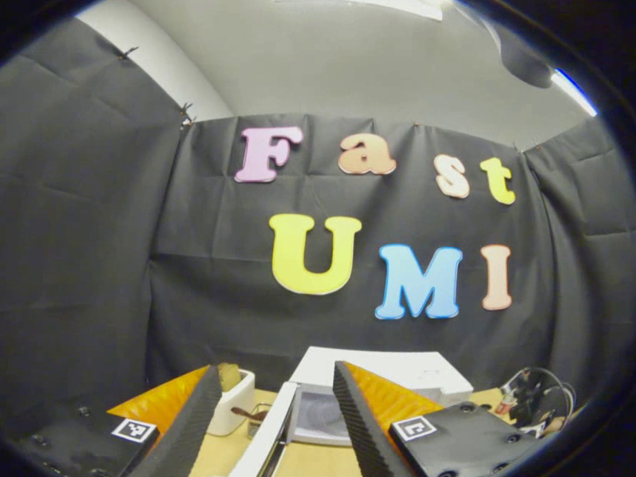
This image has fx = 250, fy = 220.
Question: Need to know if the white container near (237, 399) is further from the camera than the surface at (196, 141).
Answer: No.

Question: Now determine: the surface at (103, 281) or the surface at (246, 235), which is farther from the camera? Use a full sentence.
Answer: Of the surface at (103, 281) and the surface at (246, 235), the more remote from the camera is the surface at (246, 235).

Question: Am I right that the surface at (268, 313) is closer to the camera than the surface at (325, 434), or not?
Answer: No.

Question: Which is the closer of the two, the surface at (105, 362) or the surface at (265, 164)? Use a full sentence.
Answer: Weighing the surface at (105, 362) against the surface at (265, 164) for camera distance, the nearer is the surface at (105, 362).

